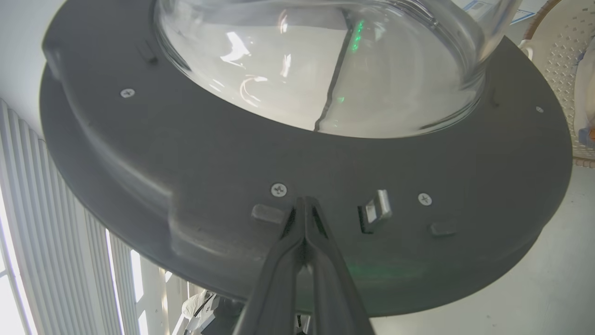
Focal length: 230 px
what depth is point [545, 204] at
0.129 m.

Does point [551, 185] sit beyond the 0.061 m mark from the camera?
Yes.

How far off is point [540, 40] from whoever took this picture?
0.317 m.

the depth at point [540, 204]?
0.130 m.

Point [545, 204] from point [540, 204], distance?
0.003 m.

